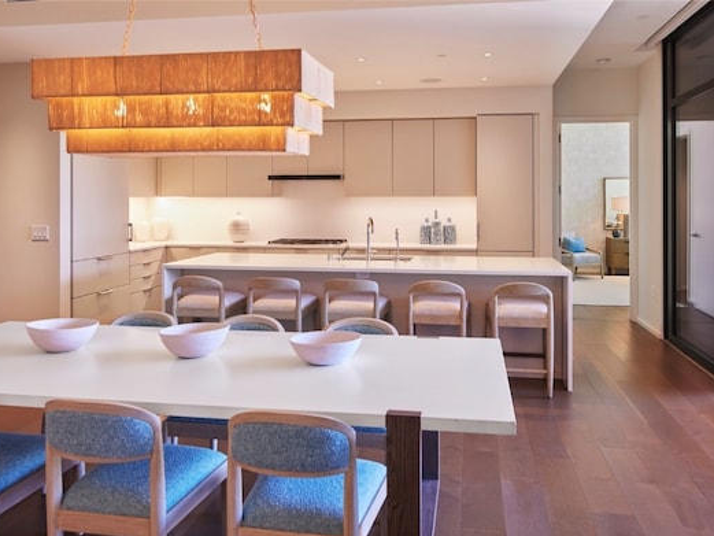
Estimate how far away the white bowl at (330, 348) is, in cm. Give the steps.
Endpoints: (289, 340), (361, 340)
Real size: about 22.9 cm
Size in pixels = 361 - 289 = 72 px
Focal length: about 630 px
Depth = focal length * real size / size in pixels = 630 * 22.9 / 72 = 200.4 cm
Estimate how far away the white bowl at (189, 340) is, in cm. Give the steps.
Endpoints: (158, 332), (229, 330)
Real size: about 23.6 cm
Size in pixels = sqrt((229 - 158)^2 + (332 - 330)^2) = 71 px
Depth = focal length * real size / size in pixels = 630 * 23.6 / 71 = 209.4 cm
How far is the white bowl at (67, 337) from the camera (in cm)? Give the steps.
Endpoints: (25, 328), (98, 328)
Real size: about 25.4 cm
Size in pixels = 98 - 25 = 73 px
Depth = focal length * real size / size in pixels = 630 * 25.4 / 73 = 219.2 cm
